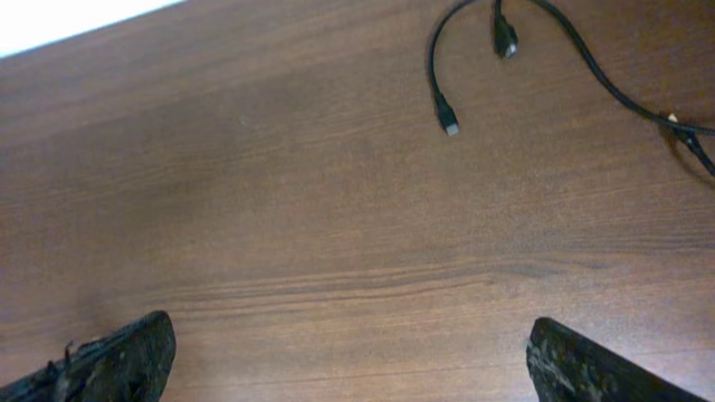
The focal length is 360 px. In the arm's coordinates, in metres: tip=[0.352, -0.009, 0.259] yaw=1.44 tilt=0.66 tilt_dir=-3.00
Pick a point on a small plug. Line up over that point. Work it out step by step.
Small plug: at (505, 34)
Where the gripper would land: (411, 291)
Error right in the image ≈ 0.103 m
Error up in the image ≈ 0.263 m
Image right, in the arm's axes = (cos(yaw), sin(yaw)) = (cos(1.44), sin(1.44)) = (0.130, 0.991)
Image up, in the arm's axes = (-sin(yaw), cos(yaw)) = (-0.991, 0.130)
Move = error right × image right + error up × image up = 0.103 × (0.130, 0.991) + 0.263 × (-0.991, 0.130) = (-0.247, 0.136) m
Goal = tip + move = (0.352, -0.009) + (-0.247, 0.136) = (0.105, 0.127) m
Length of the move = √((-0.247)² + 0.136²) = 0.282 m
Lined up before the move (within 0.02 m)? 0.282 ≥ 0.02, so no
